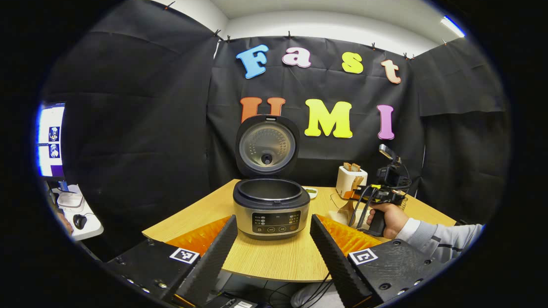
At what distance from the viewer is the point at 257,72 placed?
3.272 feet

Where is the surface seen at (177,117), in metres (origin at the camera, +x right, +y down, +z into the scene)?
(-0.585, -0.244, 0.808)

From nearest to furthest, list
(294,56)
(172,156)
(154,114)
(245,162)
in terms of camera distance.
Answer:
1. (245,162)
2. (154,114)
3. (172,156)
4. (294,56)

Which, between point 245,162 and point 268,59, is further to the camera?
point 268,59

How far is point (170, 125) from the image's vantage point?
2.510 ft

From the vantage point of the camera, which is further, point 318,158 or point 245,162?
point 318,158

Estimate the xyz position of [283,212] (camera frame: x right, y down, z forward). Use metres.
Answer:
(0.023, 0.163, 0.361)

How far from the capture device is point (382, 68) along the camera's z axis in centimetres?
84.7

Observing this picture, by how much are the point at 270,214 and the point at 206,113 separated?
0.941 metres

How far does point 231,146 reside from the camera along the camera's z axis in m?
1.025

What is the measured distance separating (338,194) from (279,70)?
0.991m

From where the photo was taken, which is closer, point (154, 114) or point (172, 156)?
point (154, 114)

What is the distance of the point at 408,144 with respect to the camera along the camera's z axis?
794 millimetres

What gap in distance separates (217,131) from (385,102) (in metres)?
1.238

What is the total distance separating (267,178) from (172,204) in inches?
28.20

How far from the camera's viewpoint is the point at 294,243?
37.3 cm

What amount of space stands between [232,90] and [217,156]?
1.760 ft

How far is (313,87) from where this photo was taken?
3.156 ft

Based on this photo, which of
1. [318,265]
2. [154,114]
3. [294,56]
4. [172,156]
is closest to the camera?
[318,265]

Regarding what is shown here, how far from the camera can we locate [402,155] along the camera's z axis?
81.3 centimetres

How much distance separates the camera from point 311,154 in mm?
987

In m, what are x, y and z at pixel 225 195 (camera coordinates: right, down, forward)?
(-0.232, 0.230, 0.716)

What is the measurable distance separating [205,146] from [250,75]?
661 millimetres
